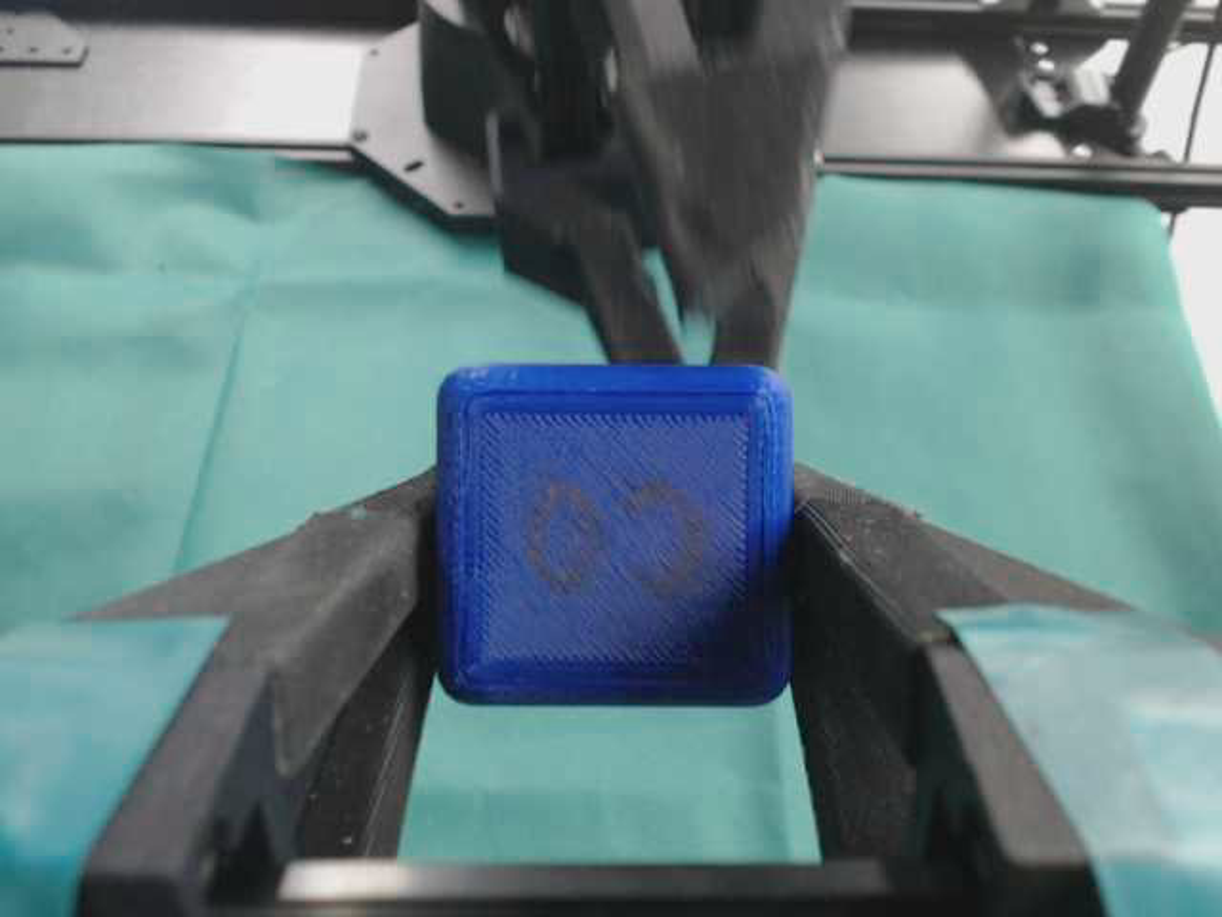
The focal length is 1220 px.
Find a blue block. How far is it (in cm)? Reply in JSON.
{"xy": [617, 497], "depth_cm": 14.0}
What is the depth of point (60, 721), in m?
0.086
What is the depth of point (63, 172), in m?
0.619
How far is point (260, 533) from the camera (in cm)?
49.3
